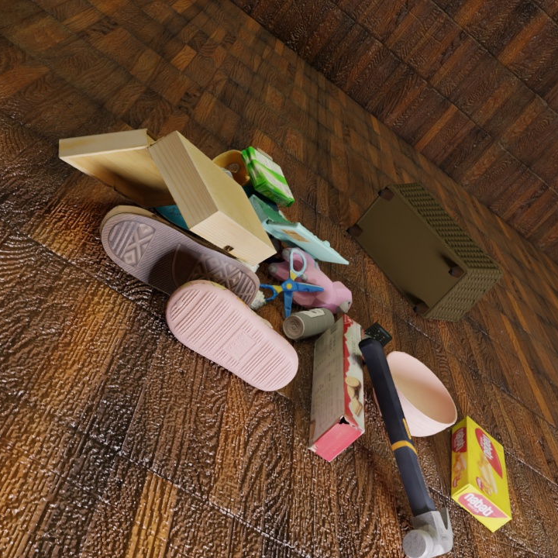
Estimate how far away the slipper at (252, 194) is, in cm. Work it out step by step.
Edges: (157, 213), (274, 202)
Actual size across the view ~ 20.4 cm
Apparent size = sqrt((274 - 157)**2 + (213 - 202)**2) = 118 px
Focal length ~ 710 px
Depth = focal length * actual size / apparent size = 710 * 20.4 / 118 = 122.7 cm
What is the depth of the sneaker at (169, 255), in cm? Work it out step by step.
Edges: (102, 220), (251, 303)
Actual size across the view ~ 24.1 cm
Apparent size = sqrt((251 - 102)**2 + (303 - 220)**2) = 171 px
Depth = focal length * actual size / apparent size = 710 * 24.1 / 171 = 100.1 cm
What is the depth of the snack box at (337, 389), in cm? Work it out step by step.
Edges: (340, 317), (334, 458)
Actual size across the view ~ 20.9 cm
Apparent size = sqrt((340 - 334)**2 + (458 - 317)**2) = 141 px
Depth = focal length * actual size / apparent size = 710 * 20.9 / 141 = 105.2 cm
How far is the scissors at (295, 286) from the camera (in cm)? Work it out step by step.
Edges: (260, 287), (304, 254)
Actual size across the view ~ 9.1 cm
Apparent size = sqrt((304 - 260)**2 + (287 - 254)**2) = 55 px
Depth = focal length * actual size / apparent size = 710 * 9.1 / 55 = 117.5 cm
